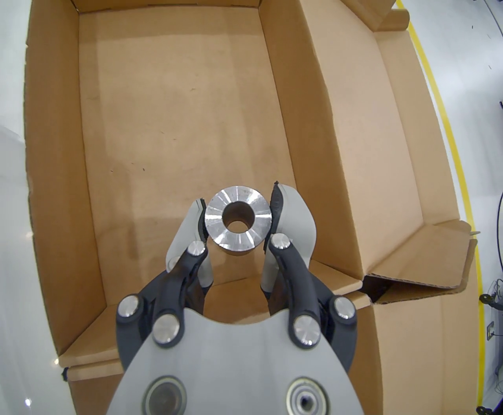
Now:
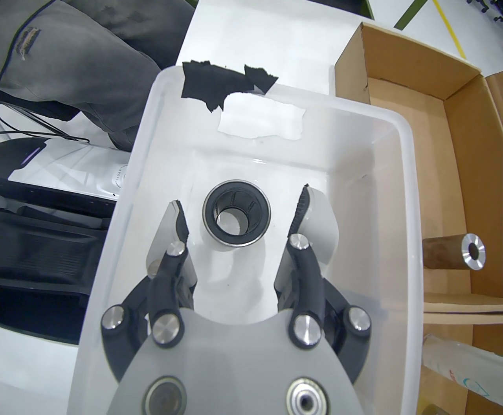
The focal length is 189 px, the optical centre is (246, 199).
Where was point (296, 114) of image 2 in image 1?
out of view
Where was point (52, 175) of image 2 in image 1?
out of view
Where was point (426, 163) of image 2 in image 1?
[225, 110]
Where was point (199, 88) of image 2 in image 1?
out of view
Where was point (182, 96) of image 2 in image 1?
out of view
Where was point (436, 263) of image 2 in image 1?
hidden
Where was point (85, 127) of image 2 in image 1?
out of view
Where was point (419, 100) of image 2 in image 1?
[213, 19]
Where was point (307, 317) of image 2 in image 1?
on the gripper
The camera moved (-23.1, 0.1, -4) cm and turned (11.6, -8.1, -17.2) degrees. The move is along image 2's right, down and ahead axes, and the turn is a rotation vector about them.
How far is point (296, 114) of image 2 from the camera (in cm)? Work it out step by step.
Same point in image 1: out of view, so can't triangulate
Estimated depth: about 15.7 cm
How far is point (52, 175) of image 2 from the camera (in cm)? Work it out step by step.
Same point in image 1: out of view, so can't triangulate
Estimated depth: about 41.3 cm
